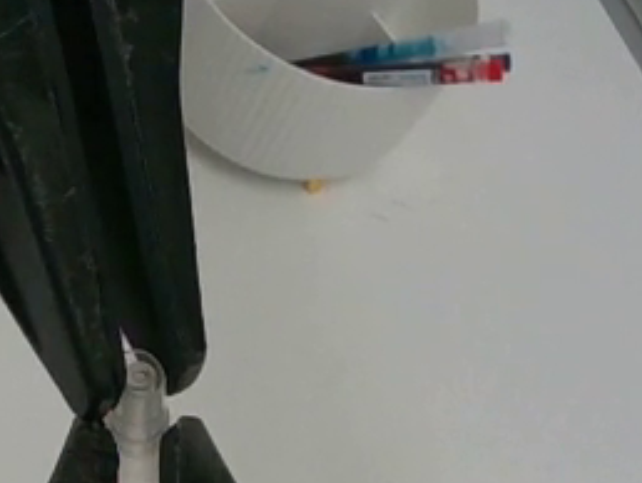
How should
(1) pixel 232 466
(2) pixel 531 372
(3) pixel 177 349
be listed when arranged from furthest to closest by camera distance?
(2) pixel 531 372 > (1) pixel 232 466 > (3) pixel 177 349

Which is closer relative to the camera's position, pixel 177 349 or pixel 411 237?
pixel 177 349

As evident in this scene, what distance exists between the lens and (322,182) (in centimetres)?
51.6

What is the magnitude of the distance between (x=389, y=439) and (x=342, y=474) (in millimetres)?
31

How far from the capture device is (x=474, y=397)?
485 mm

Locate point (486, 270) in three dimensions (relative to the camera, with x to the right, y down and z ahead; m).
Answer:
(0.084, 0.015, 0.529)

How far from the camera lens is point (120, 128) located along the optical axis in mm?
122

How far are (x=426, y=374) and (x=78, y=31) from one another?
378 mm

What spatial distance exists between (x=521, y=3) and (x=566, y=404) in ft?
0.898

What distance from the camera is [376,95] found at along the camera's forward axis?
0.438 meters

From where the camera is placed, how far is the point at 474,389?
48.7 cm

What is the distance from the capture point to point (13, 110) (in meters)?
0.112

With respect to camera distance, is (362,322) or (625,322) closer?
(362,322)

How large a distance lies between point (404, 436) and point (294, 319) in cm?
7.4

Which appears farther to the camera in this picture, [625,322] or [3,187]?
[625,322]

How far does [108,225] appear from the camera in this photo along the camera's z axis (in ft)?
0.423

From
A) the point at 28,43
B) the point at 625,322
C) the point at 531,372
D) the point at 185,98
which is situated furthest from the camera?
the point at 625,322

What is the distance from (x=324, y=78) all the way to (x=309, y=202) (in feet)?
0.316

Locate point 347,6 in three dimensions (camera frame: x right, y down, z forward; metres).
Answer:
(0.010, -0.103, 0.444)

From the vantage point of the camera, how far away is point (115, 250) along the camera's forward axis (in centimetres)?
13.0

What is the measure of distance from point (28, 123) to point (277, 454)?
334 millimetres

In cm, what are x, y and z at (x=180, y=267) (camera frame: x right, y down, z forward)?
(-1.9, 0.4, 13.1)

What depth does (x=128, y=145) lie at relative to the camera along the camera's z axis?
0.402 feet
